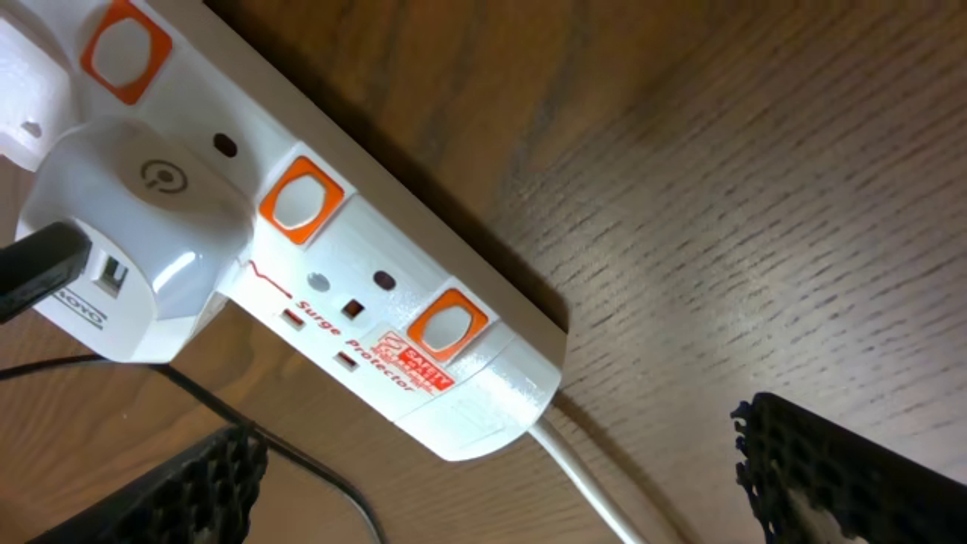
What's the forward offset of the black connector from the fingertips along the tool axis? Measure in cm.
1.9 centimetres.

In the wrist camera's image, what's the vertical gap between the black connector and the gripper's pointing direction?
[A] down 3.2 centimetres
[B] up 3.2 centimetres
[B]

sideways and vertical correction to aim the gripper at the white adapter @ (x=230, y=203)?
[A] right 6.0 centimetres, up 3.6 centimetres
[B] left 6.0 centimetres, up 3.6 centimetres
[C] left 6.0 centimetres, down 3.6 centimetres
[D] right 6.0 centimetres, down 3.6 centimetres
[B]

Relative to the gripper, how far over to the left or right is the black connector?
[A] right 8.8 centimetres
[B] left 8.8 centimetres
[B]

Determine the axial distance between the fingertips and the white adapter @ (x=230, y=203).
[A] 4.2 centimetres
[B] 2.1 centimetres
[A]

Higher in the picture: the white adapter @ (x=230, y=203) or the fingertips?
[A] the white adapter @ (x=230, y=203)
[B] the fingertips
[A]

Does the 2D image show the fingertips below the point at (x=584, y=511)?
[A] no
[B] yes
[A]

